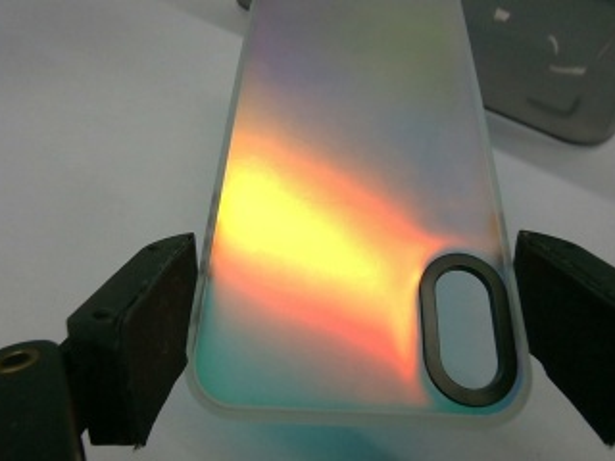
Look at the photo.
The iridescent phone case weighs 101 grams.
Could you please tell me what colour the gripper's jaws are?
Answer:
Black
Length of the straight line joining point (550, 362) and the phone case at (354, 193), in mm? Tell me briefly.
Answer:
59 millimeters
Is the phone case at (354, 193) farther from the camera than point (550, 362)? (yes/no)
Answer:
yes
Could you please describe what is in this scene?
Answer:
An iridescent phone case with a dark-rimmed oval cutout lies on a pale surface, with the gripper's jaws on either side of it. Part of another dark, glossy item is visible at the upper right.
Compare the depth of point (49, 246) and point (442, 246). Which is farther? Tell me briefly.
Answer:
Farther: point (49, 246)
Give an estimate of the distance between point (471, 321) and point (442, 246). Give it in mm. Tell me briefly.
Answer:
My estimate is 46 millimeters.
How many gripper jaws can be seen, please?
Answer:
Two
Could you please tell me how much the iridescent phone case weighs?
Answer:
The iridescent phone case weighs 101 grams.
